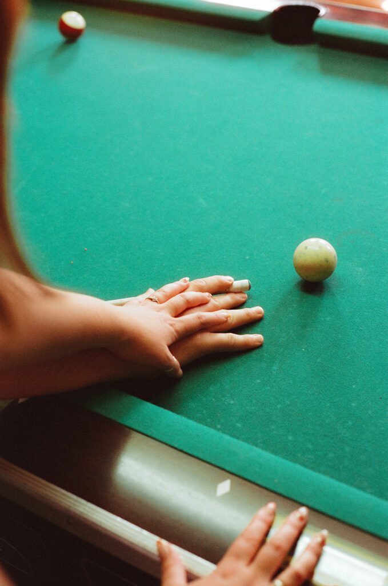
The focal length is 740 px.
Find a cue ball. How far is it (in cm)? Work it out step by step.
Position in the image: (315, 260)
Endpoints: (310, 281), (320, 238)
Apparent span = sqrt((320 - 310)^2 + (281 - 238)^2) = 44 px
True span ≈ 5.7 cm
Depth = focal length * true span / apparent span = 740 * 5.7 / 44 = 95.9 cm
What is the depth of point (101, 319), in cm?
77.9
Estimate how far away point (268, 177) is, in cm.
111.5
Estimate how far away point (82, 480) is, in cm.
75.8
